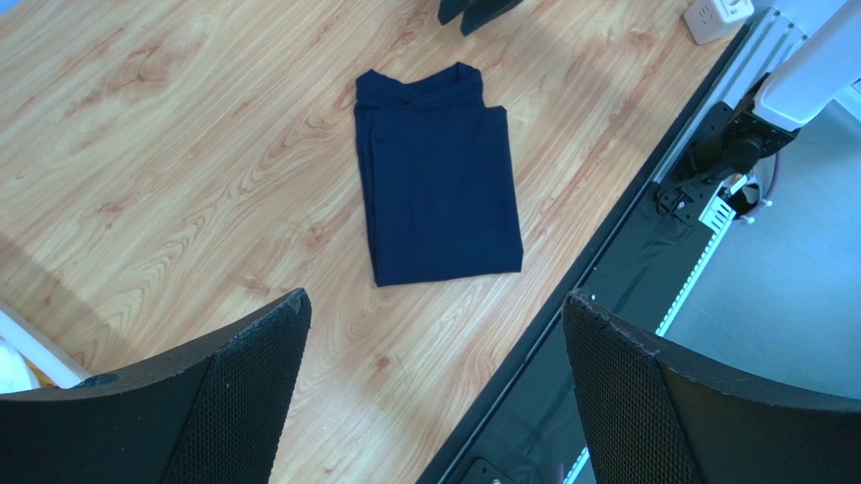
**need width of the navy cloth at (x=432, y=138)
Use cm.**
19.2

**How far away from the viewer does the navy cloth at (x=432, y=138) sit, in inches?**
22.0

